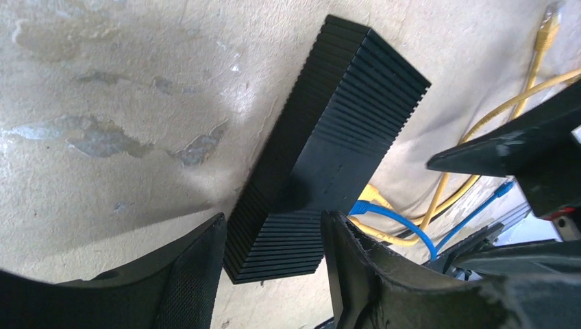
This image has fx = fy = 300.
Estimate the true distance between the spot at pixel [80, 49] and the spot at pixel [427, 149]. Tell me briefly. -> About 25.2 cm, straight-line.
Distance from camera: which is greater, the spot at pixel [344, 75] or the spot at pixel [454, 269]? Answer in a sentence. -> The spot at pixel [454, 269] is the farther one.
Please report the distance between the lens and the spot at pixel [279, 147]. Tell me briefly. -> Estimated at 14.3 cm.
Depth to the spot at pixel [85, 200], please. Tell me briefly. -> 11.7 cm or so.
